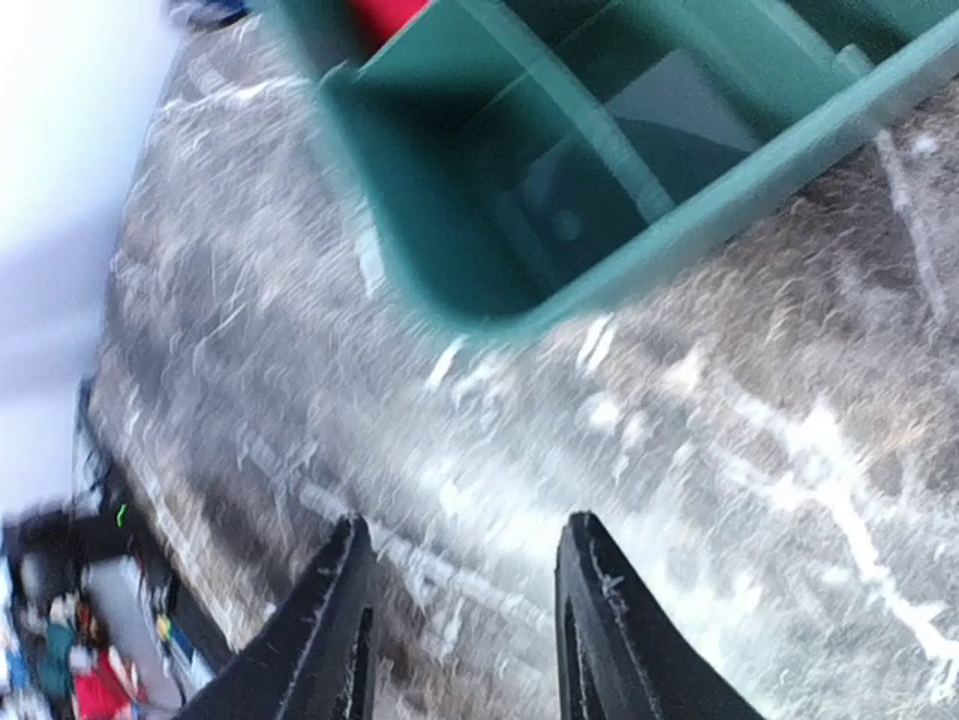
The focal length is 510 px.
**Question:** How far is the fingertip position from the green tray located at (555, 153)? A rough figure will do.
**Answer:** 16 cm.

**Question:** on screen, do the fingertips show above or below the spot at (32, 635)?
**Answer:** Above.

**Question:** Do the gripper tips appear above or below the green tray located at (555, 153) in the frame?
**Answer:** Below.

